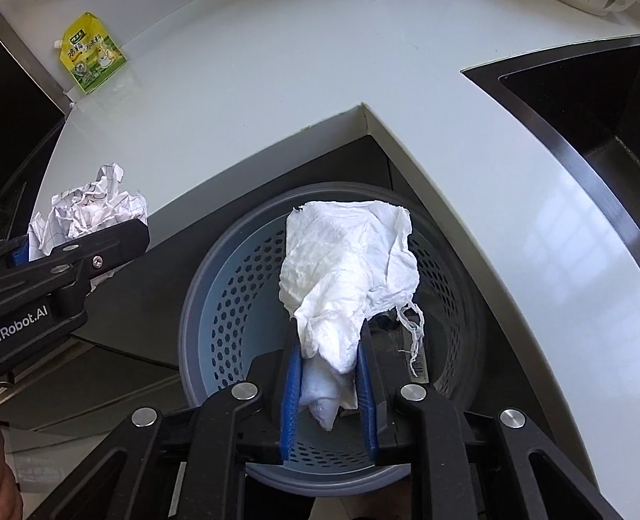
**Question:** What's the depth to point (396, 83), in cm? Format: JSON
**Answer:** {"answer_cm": 24.0}

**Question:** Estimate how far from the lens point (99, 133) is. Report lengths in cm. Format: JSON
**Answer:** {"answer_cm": 38.4}

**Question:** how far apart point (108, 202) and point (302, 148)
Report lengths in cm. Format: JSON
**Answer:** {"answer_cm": 16.7}

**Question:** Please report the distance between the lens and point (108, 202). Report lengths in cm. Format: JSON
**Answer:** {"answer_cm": 13.5}

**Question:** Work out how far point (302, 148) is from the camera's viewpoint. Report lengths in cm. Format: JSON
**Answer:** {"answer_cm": 25.9}

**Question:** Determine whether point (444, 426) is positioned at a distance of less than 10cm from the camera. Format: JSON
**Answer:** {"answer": true}

